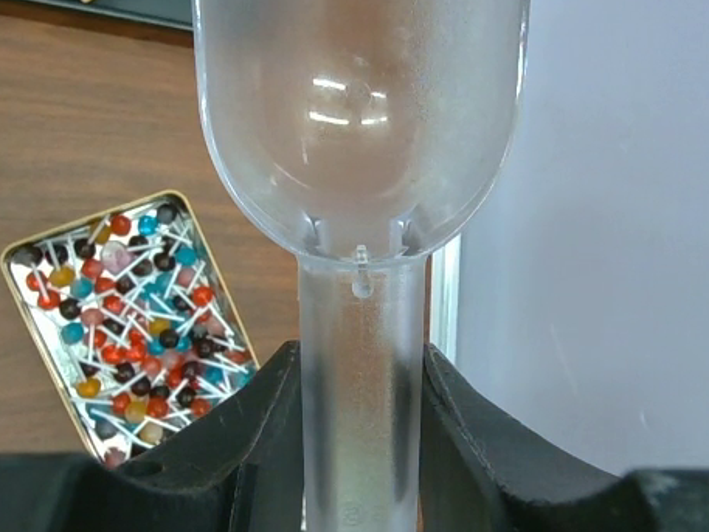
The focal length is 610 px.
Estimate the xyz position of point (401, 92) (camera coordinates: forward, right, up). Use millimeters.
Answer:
(106, 8, 30)

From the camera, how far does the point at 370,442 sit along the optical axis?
0.12 m

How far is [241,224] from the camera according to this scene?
0.46 metres

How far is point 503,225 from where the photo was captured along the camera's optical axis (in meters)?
0.54

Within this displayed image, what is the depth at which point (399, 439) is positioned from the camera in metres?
0.12

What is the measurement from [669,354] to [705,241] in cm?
7.3

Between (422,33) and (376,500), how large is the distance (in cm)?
9.1

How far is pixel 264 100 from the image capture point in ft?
0.36

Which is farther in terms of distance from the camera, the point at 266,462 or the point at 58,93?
the point at 58,93

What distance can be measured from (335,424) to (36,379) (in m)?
0.35

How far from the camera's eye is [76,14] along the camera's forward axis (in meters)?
0.42

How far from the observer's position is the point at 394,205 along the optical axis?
0.11 meters

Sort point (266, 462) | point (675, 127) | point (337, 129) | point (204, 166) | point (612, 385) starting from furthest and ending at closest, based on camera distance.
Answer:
point (204, 166) → point (612, 385) → point (675, 127) → point (337, 129) → point (266, 462)

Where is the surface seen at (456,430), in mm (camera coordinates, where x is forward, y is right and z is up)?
(91, 15, -25)

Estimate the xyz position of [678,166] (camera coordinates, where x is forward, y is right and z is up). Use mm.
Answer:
(382, 206, 63)

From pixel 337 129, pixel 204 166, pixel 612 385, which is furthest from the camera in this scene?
pixel 204 166

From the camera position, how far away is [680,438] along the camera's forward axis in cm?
36.5

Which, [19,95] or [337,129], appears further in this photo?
[19,95]

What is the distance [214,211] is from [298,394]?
356 millimetres

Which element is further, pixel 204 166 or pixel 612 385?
pixel 204 166

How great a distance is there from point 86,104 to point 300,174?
36.6cm

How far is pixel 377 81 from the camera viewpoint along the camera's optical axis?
10.5cm
